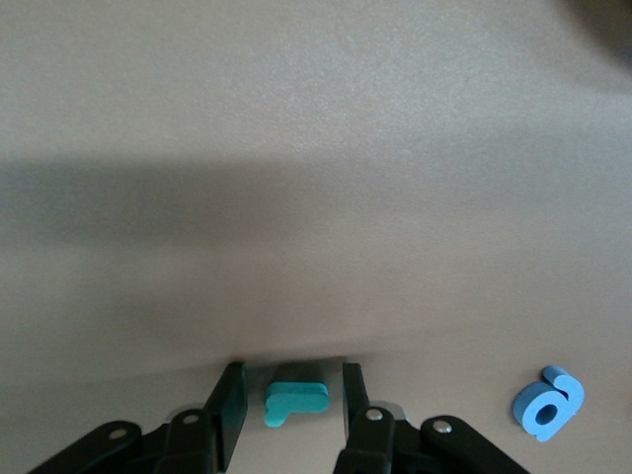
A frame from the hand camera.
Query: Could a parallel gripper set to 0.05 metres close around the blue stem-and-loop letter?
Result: Yes
